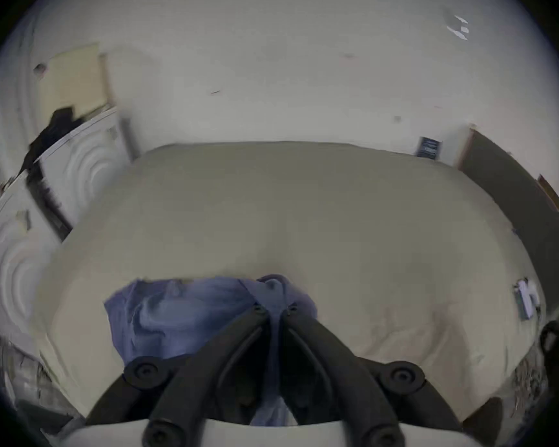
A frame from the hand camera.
- Camera-to-pixel column 324, row 77 range?
- Roughly 67.1cm.
- Would you say pixel column 166, row 141 sits under 200cm away from the camera?
- Yes.
- Need the farther of pixel column 284, row 191 and pixel column 304, row 354 from the camera.
- That's pixel column 284, row 191.
- How far is it from pixel column 324, row 77 over to pixel column 304, row 354?
- Around 98.5cm, point to point.
- Can you measure pixel column 150, row 101 to pixel column 166, row 141?
- It comes to 27.9cm.
- What's the z-distance of pixel column 163, row 118 from the camera?
- I'd say 80.5cm.
- What distance separates pixel column 150, row 101 from the camera?
- 72.2cm, roughly.
- i need the depth for pixel column 362, row 201
- Around 50.9cm.
